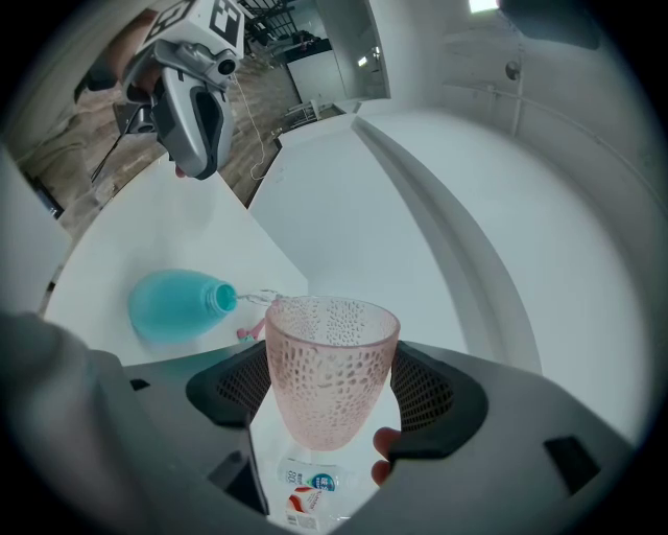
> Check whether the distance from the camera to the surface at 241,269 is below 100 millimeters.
No.
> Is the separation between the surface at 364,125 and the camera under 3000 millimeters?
Yes.
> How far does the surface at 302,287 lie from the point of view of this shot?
I'd estimate 613 millimeters.
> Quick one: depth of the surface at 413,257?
Approximately 680 millimeters.
